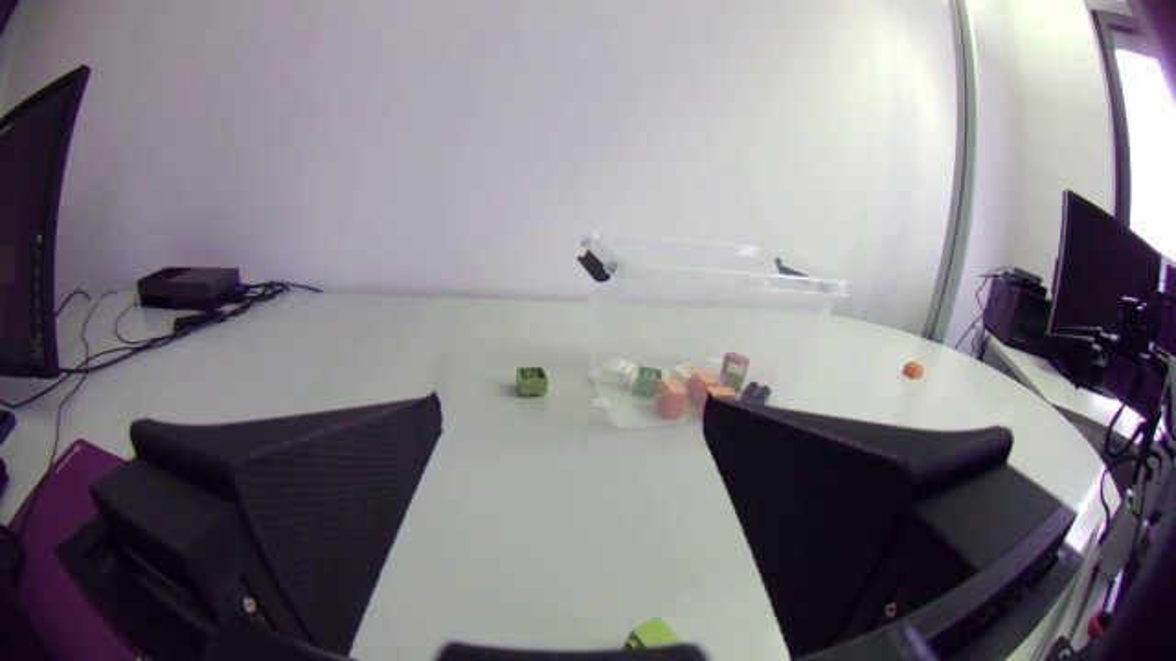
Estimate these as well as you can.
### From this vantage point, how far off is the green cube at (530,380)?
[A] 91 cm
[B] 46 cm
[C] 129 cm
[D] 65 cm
B

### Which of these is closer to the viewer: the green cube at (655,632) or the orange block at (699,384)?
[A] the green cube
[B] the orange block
A

